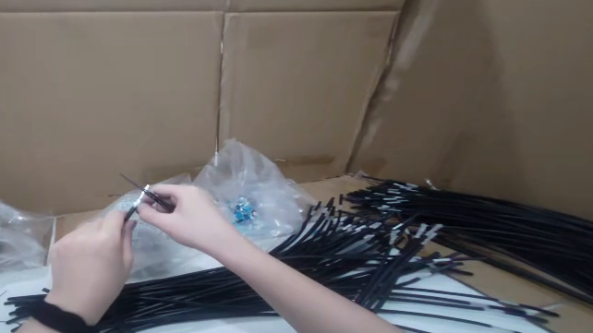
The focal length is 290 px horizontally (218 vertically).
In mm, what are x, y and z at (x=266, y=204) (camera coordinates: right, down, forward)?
(-47, 90, 549)

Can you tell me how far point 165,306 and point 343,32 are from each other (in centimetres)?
67.9

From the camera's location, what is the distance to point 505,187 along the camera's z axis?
2.255 ft

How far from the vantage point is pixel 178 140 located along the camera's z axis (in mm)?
554

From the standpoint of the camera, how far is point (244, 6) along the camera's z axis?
0.515 meters

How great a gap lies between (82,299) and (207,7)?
1.855 ft

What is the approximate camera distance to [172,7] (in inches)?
17.69

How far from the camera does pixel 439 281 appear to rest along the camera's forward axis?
0.491m

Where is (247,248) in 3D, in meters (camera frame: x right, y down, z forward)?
(-0.036, 0.090, 0.248)

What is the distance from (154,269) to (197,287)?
0.076m

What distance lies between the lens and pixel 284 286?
0.808 ft

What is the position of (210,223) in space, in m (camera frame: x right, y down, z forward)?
(-0.065, 0.064, 0.242)

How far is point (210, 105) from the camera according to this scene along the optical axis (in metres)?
0.561

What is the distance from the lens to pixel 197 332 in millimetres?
289

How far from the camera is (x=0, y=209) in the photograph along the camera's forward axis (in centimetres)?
30.2

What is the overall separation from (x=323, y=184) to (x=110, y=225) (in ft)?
2.071
